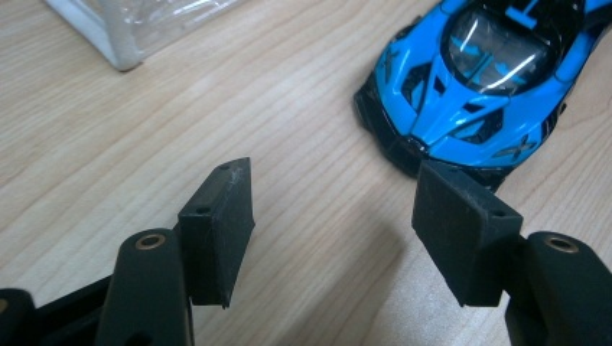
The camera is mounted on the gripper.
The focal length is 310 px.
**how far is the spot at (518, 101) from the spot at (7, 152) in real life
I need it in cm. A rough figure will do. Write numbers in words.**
Nineteen centimetres

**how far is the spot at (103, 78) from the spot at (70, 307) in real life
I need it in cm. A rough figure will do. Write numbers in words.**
Eleven centimetres

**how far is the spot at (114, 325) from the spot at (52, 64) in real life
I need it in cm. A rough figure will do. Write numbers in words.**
Fourteen centimetres

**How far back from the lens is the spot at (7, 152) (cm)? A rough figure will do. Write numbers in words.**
Twelve centimetres

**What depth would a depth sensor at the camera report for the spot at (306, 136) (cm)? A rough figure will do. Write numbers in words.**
Thirteen centimetres

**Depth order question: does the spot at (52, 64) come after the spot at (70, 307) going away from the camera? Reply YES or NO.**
YES

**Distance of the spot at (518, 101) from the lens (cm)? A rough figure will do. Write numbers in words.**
Twelve centimetres

